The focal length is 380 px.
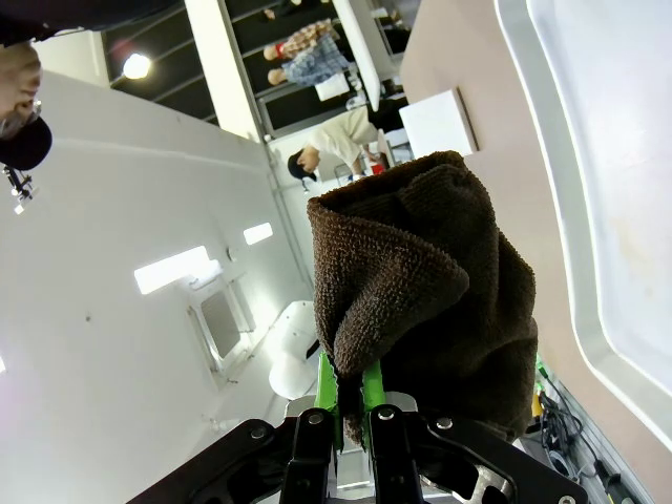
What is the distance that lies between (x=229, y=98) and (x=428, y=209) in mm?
5868

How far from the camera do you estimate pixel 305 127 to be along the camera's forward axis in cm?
552.3

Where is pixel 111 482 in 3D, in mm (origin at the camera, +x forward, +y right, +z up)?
(1523, -1175, -1167)

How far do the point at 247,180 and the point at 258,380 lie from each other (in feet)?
8.921

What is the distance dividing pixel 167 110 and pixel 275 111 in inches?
94.20

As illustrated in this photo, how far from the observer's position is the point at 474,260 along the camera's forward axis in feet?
0.431

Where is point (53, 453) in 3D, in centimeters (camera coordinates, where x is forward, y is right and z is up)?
(127.1, -132.2, -90.3)

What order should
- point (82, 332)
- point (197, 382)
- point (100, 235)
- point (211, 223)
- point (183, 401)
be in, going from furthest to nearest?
point (211, 223), point (197, 382), point (183, 401), point (100, 235), point (82, 332)

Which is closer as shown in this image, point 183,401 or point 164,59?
point 183,401

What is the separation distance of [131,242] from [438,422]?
2722mm

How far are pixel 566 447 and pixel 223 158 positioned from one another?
14.734ft

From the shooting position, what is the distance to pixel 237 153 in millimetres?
4945

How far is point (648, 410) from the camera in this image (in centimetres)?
19.9

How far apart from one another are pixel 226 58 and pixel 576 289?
601.4cm

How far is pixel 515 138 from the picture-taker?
0.399 metres

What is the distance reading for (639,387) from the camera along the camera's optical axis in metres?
0.221

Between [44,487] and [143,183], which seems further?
[143,183]

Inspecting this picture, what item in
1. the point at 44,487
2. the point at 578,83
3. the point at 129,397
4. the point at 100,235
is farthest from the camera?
the point at 100,235

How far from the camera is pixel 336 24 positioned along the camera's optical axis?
12.770 feet

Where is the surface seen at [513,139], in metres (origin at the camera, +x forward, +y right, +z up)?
(0.404, 0.210, 0.143)

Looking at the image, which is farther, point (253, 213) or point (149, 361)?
point (253, 213)

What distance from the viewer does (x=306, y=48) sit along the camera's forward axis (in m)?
3.824

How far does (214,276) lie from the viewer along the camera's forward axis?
341.8cm
